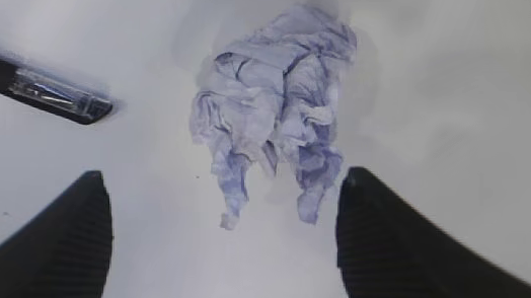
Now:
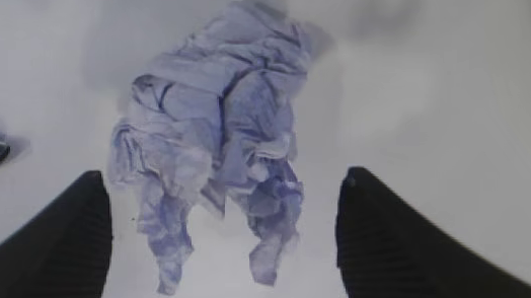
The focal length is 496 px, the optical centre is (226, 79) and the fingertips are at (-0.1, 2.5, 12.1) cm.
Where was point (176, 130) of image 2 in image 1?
[249, 94]
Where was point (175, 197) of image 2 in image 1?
[239, 153]
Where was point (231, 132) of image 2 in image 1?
[291, 99]
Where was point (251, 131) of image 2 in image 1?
[307, 99]
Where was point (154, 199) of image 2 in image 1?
[225, 149]
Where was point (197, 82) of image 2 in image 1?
[268, 59]
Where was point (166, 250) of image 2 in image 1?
[232, 190]
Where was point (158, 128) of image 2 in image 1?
[234, 92]
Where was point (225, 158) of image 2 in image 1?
[285, 118]
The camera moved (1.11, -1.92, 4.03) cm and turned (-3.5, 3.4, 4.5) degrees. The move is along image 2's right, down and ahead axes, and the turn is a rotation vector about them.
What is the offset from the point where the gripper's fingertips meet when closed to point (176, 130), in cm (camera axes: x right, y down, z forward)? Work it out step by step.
Same point in image 1: (249, 94)
Lens distortion: small
With the camera's turn undone = (249, 94) rotated by (3.5, -3.4, -4.5) degrees = (219, 63)
Disparity in y = 63 - 130 = -67 px
Pixels from centre = 63 - 79 = -16 px
Depth = (focal length * move down - pixels from centre * move ahead) / disparity = (496 * (-1.92) - (-16) * 4.03) / (-67) = (-952.32 - (-64.48)) / (-67) = -887.84 / (-67) = 13.3 cm
Right of the camera = (x - centre x) * depth / focal length = (176 - 226) * 13.3 / 496 = -1.3 cm
Down from the camera = (y - centre y) * depth / focal length = (130 - 79) * 13.3 / 496 = 1.4 cm
From the fingertips = (right, down, depth) - fingertips = (-1.3, 1.4, 13.3) - (-0.1, 2.5, 12.1) = (-1.2, -1.1, 1.2) cm
Would closing now pinch that exact spot? no
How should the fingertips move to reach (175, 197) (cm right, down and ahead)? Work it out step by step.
Same point in image 1: (239, 153)
Lens distortion: small
With the camera's turn undone = (239, 153) rotated by (3.5, -3.4, -4.5) degrees = (214, 122)
Disparity in y = 122 - 197 = -75 px
Pixels from centre = 122 - 79 = 43 px
Depth = (focal length * move down - pixels from centre * move ahead) / disparity = (496 * (-1.92) - 43 * 4.03) / (-75) = (-952.32 - 173.29) / (-75) = -1125.61 / (-75) = 15.0 cm
Right of the camera = (x - centre x) * depth / focal length = (175 - 226) * 15.0 / 496 = -1.5 cm
Down from the camera = (y - centre y) * depth / focal length = (197 - 79) * 15.0 / 496 = 3.6 cm
From the fingertips = (right, down, depth) - fingertips = (-1.5, 3.6, 15.0) - (-0.1, 2.5, 12.1) = (-1.4, 1.1, 2.9) cm
Would closing now pinch that exact spot? no
